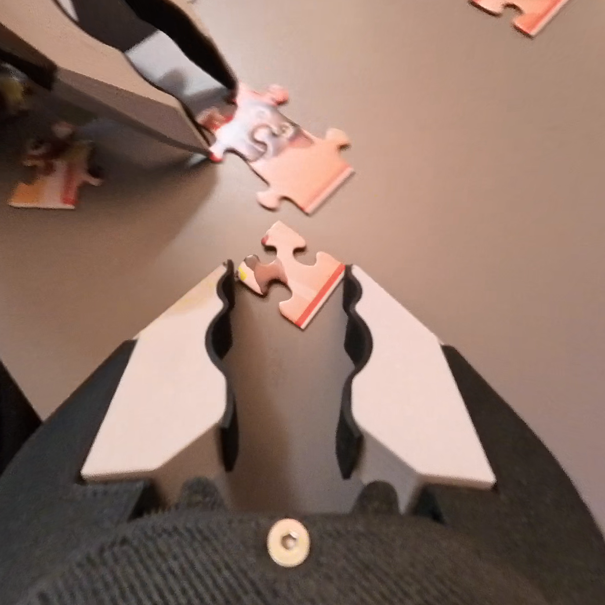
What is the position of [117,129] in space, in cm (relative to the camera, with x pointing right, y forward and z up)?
(-9.6, 17.9, 9.0)

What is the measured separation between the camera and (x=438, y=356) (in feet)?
0.293

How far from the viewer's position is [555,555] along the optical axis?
5.4 centimetres

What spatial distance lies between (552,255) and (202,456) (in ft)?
0.535

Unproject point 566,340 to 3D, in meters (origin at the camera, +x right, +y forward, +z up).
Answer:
(0.106, 0.148, -0.015)

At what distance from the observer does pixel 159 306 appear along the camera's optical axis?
0.510 ft

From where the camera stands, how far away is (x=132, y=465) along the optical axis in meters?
0.063

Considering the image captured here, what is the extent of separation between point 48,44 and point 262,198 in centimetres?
9.3

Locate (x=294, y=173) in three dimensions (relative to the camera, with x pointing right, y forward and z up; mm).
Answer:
(-5, 170, 62)

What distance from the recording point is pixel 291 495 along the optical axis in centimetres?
13.6

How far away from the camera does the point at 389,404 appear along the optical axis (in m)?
0.076

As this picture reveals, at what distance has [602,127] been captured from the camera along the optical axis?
6.76 inches

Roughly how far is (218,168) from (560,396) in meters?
0.178

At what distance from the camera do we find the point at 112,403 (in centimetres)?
7.4

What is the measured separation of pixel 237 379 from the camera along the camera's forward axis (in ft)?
0.482
